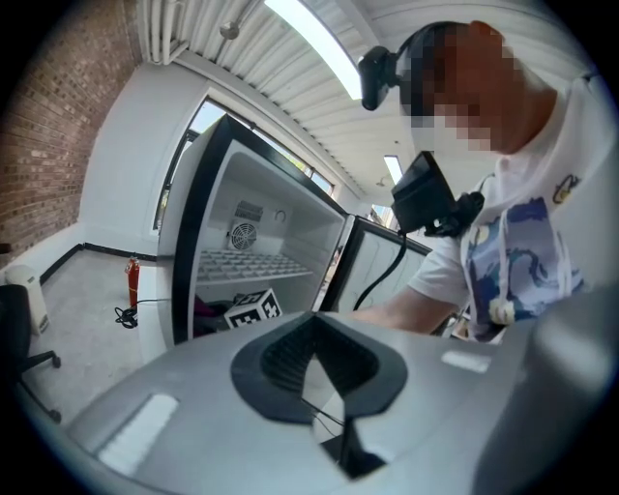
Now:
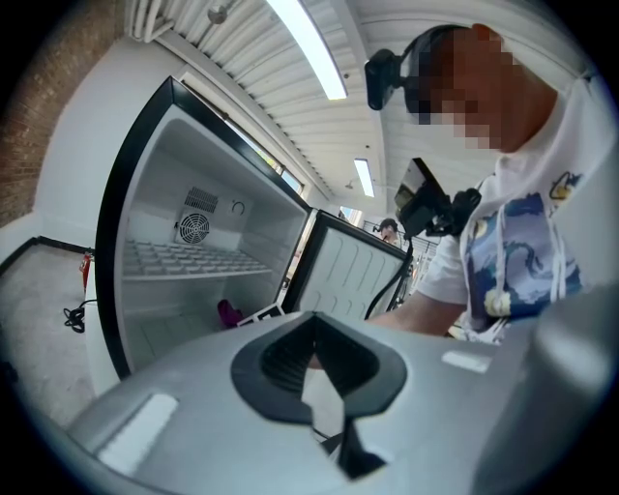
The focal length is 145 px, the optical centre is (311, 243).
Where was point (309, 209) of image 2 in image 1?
[346, 215]
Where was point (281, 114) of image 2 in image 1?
[307, 118]
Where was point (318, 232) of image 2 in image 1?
[356, 236]
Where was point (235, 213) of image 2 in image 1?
[278, 220]
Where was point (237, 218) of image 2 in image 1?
[279, 224]
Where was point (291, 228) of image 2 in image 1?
[330, 233]
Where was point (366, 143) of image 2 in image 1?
[394, 139]
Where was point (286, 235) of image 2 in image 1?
[325, 239]
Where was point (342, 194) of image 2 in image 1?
[374, 192]
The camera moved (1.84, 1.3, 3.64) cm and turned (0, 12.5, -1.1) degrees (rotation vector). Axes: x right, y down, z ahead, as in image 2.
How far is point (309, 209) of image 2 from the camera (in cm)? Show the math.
Match in image 1: (346, 215)
Lens distortion: small
Without the rotation = (346, 215) rotated by (0, -12.5, 1.1) degrees = (314, 216)
Shift in y = 216 − 209 = 7 px, too small to triangulate
Depth ≈ 39.8 cm
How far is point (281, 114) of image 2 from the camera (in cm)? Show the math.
Match in image 1: (307, 118)
Lens distortion: too large to triangulate
Depth ≈ 186.8 cm
